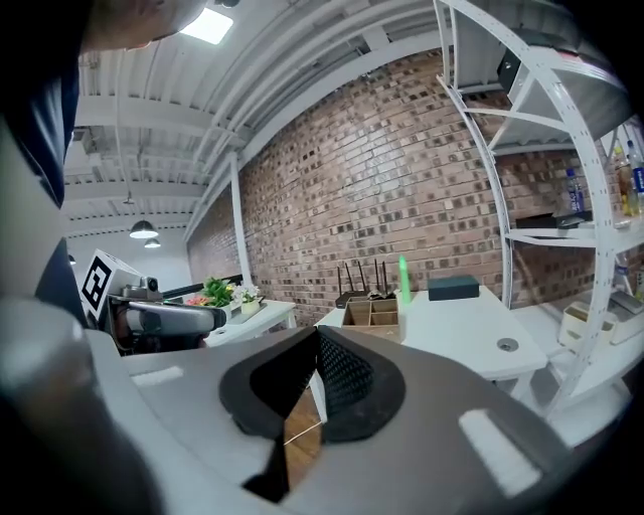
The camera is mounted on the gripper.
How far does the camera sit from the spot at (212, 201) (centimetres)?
approx. 229.5 cm

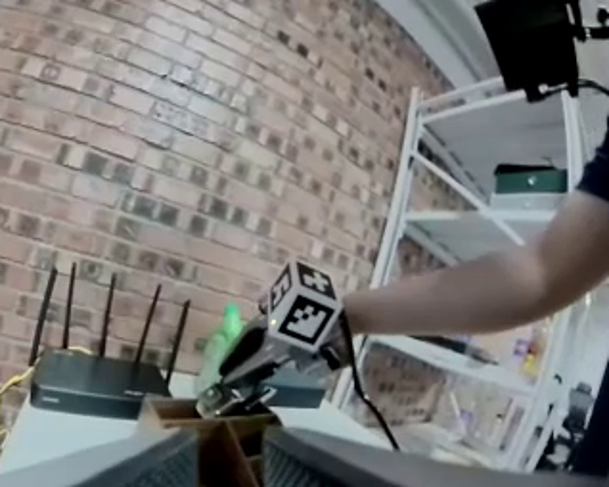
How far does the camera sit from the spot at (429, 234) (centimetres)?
approx. 114.9 cm

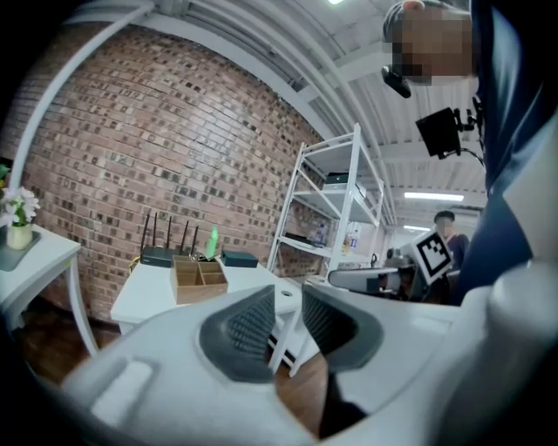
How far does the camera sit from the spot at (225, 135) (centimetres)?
approx. 78.8 cm

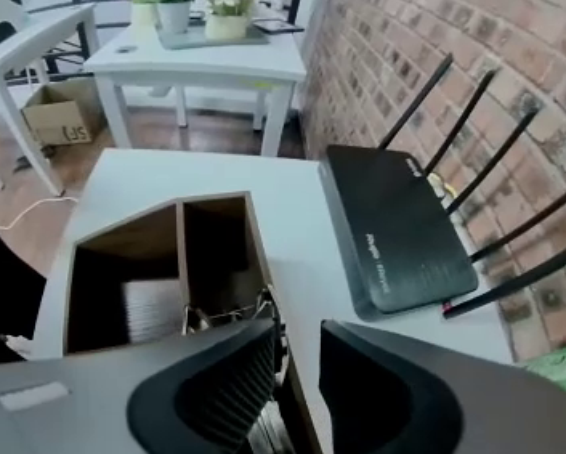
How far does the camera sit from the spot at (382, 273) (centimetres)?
approx. 24.1 cm

